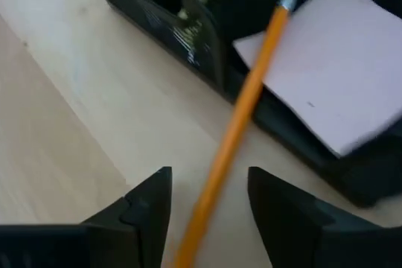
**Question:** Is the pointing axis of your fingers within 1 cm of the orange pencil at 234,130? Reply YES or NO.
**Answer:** NO

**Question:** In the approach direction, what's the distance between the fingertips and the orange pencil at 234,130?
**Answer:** approximately 0.8 cm

